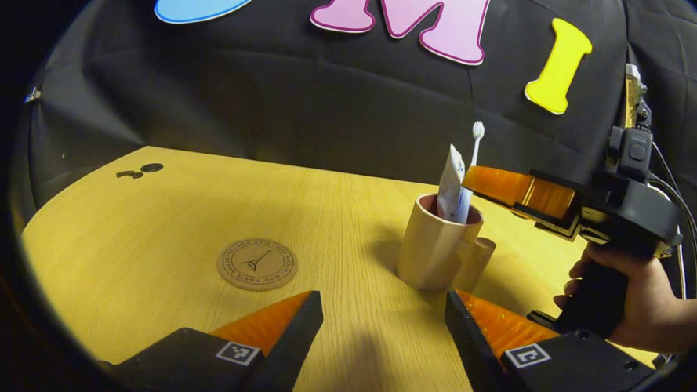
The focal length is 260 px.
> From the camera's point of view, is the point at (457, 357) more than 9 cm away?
Yes
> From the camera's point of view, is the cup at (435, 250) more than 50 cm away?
No
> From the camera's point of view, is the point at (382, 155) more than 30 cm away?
Yes
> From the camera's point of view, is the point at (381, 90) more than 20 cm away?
Yes
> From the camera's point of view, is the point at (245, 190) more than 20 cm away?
Yes
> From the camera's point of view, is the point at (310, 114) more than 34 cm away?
Yes
